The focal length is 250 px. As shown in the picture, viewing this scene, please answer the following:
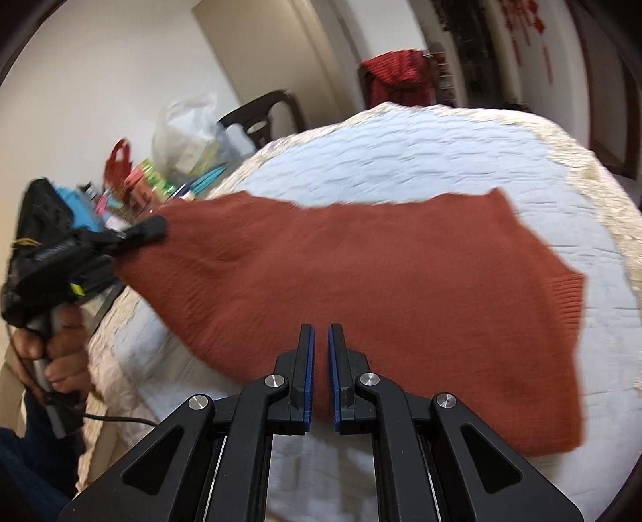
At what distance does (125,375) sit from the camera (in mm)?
202

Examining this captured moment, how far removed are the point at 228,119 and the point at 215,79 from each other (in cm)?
46.0

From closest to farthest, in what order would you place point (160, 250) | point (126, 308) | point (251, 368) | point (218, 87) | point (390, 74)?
point (251, 368) → point (160, 250) → point (126, 308) → point (390, 74) → point (218, 87)

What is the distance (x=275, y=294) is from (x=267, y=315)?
0.015 meters

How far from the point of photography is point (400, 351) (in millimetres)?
103

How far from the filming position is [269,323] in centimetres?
13.2

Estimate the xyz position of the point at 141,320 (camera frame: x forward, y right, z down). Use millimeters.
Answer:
(268, -242, 69)

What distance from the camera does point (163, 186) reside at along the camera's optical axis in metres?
0.774

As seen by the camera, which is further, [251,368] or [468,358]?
[251,368]

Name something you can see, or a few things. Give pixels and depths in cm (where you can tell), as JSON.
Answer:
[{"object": "red checked cloth", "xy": [397, 76], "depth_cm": 71.9}, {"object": "black cable", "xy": [116, 420]}, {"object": "rust-red knitted sweater", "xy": [381, 281], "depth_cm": 12.9}, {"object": "quilted pale-blue table cover", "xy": [421, 161], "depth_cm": 28.1}]

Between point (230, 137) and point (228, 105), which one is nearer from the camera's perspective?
point (230, 137)

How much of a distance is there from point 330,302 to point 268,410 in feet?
0.237

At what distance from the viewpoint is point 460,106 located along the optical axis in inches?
87.07

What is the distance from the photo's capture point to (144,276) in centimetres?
14.6

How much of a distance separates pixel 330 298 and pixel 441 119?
45.7 centimetres

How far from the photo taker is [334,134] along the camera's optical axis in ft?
1.622

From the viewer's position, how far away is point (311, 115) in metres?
1.064

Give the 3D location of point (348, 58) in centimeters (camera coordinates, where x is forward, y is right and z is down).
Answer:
(91.8, 15.0, -108.1)
